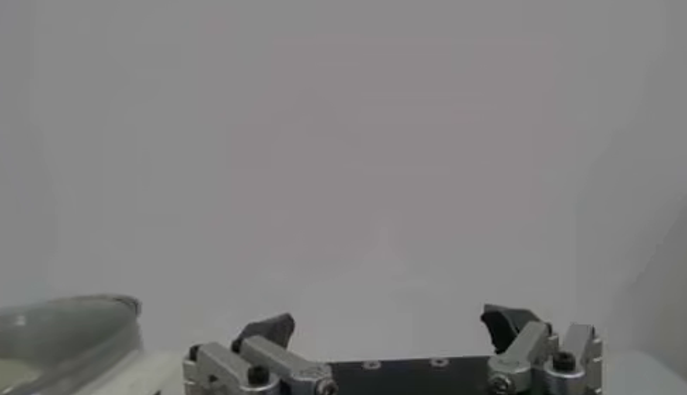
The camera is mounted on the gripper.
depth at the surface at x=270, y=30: 65 centimetres
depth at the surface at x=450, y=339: 68 centimetres
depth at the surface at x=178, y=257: 69 centimetres
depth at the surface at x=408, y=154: 65 centimetres
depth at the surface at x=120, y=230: 70 centimetres
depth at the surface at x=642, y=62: 61 centimetres
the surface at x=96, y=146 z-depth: 69 centimetres
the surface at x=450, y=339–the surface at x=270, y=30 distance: 51 centimetres
